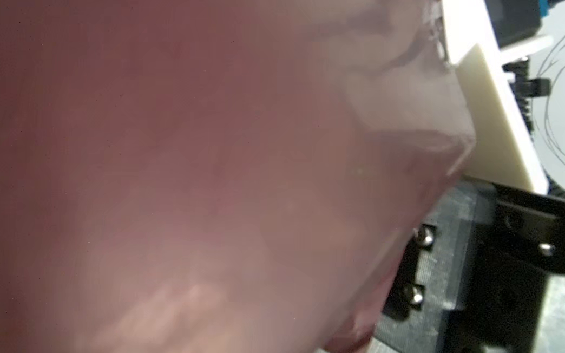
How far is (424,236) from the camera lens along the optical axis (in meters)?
0.147

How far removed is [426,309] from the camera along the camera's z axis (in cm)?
15.0

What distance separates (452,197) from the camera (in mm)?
144

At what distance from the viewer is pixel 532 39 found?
0.160 m

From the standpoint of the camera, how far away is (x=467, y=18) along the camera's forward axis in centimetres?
14.7

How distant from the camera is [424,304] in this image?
0.491ft

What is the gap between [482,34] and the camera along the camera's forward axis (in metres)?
0.148

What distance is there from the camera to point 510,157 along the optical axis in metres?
0.160

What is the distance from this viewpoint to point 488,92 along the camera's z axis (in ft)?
0.509
